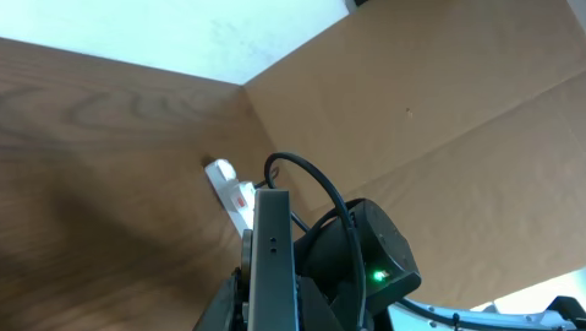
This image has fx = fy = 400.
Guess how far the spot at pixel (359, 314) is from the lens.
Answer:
10.0 inches.
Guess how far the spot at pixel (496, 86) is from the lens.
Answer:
37.9 inches.
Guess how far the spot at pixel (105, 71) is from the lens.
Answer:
23.4 inches.
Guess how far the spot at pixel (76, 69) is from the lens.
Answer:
21.1 inches.
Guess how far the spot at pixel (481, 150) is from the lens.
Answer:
38.8 inches.
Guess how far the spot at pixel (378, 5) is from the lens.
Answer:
40.0 inches.
